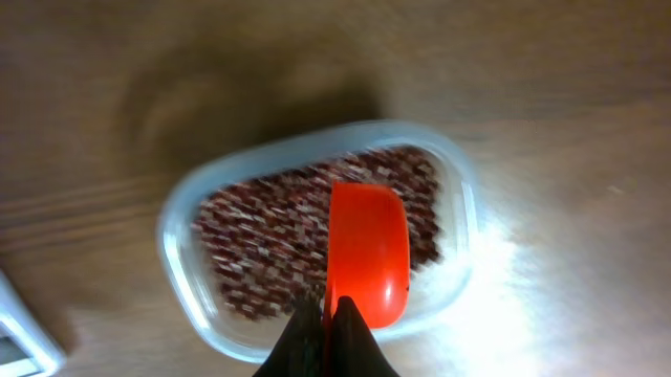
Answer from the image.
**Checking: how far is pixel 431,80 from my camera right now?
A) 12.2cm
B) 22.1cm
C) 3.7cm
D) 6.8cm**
B

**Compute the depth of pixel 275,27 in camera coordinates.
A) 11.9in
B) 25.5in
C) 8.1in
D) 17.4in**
C

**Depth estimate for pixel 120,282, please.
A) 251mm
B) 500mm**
A

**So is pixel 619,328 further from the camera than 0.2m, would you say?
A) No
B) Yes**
B

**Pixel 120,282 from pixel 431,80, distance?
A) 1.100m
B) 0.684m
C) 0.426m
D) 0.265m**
D

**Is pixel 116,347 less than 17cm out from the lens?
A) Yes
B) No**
B

